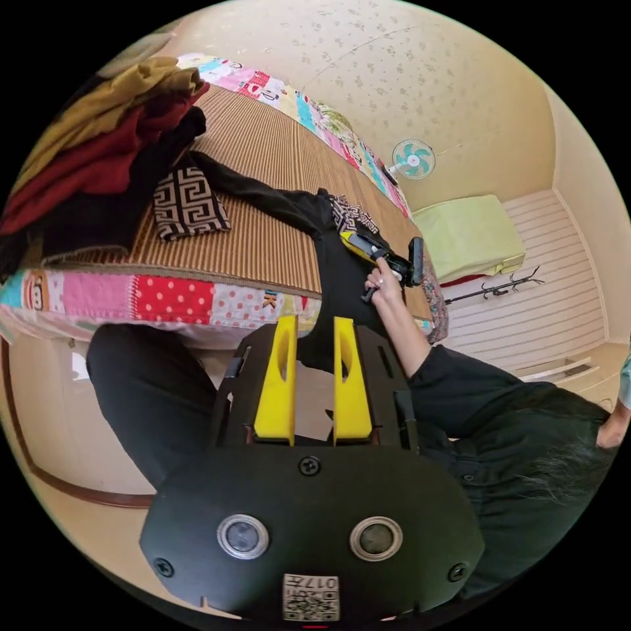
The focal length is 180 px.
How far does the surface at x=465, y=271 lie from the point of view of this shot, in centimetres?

approximately 188.2 centimetres

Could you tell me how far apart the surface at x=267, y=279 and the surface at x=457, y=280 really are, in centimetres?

approximately 284.4 centimetres

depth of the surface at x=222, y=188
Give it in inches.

approximately 11.1 inches

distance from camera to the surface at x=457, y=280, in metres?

approximately 2.189 metres

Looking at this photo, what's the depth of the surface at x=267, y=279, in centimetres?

approximately 32.3 centimetres

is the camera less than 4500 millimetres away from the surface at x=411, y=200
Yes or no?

yes

